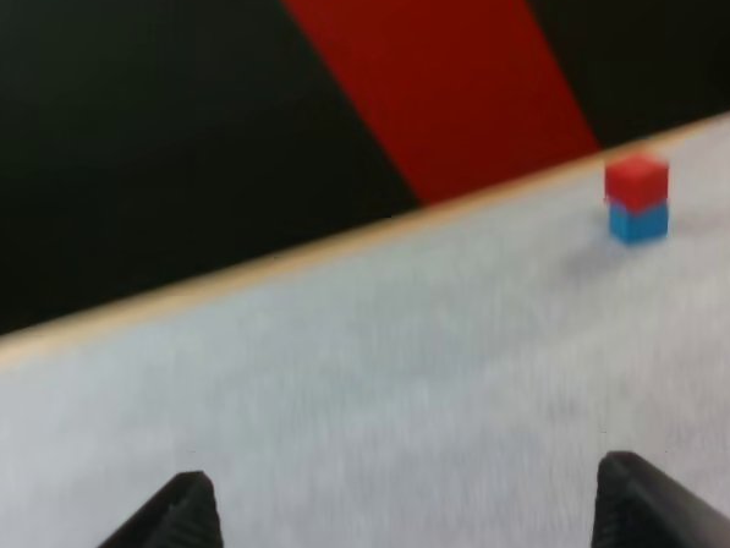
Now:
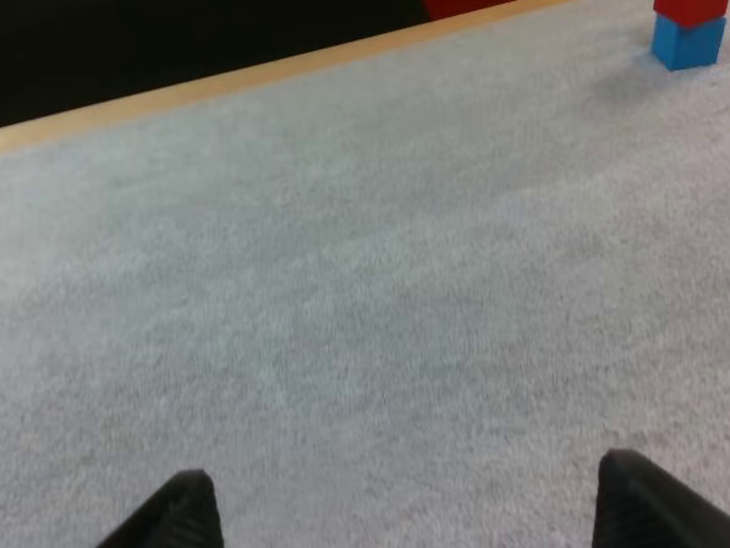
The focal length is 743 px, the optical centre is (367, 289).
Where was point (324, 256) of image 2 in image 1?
[334, 428]
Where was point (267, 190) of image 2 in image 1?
[281, 371]
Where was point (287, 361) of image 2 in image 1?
[305, 528]
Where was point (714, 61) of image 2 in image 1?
[665, 236]
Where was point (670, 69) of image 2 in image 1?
[626, 245]
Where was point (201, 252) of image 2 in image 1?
[224, 432]
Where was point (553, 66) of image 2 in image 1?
[525, 247]
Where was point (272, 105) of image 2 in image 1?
[283, 295]
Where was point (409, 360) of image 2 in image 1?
[414, 521]
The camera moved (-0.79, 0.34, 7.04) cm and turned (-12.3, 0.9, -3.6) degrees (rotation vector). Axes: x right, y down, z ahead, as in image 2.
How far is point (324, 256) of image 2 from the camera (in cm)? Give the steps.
In image 1: (334, 428)
Lens distortion: small
Without the rotation = (334, 428) rotated by (12.3, -0.9, 3.6) degrees = (319, 264)
Parallax in y = 264 − 256 = 8 px, too small to triangulate
Depth ≈ 49.3 cm
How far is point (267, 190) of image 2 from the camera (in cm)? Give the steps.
In image 1: (281, 371)
Lens distortion: small
Without the rotation = (281, 371) rotated by (12.3, -0.9, 3.6) degrees = (269, 205)
Parallax in y = 205 − 190 = 15 px
Pixels from centre = 205 − 289 = -84 px
Depth = (focal length × move down − pixels from centre × move ahead) ÷ parallax = (743 × 0.34 − (-84) × 7.04) ÷ 15 = (252.62 − (-591.36)) ÷ 15 = 843.98 ÷ 15 = 56.3 cm
